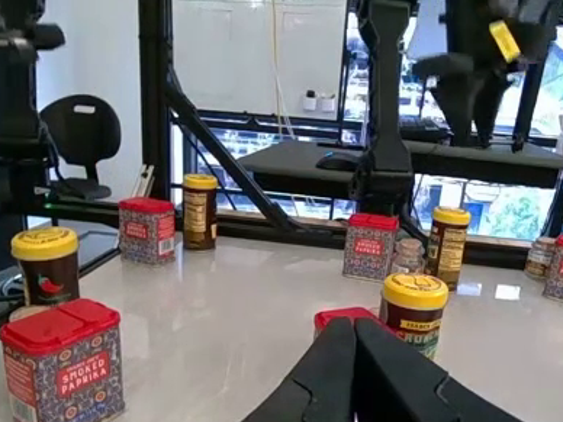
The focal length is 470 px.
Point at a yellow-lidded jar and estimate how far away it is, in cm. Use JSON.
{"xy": [414, 296], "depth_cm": 34.3}
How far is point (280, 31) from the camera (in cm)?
321.2
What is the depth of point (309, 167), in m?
1.198
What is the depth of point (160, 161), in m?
0.734
